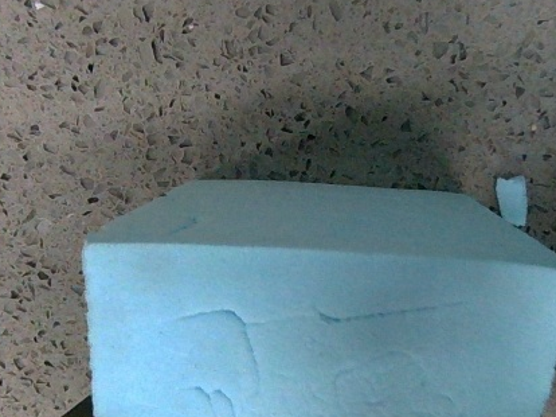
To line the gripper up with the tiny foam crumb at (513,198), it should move 3.2 centimetres to the right and 2.2 centimetres up.
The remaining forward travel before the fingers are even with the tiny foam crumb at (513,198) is 2.9 centimetres.
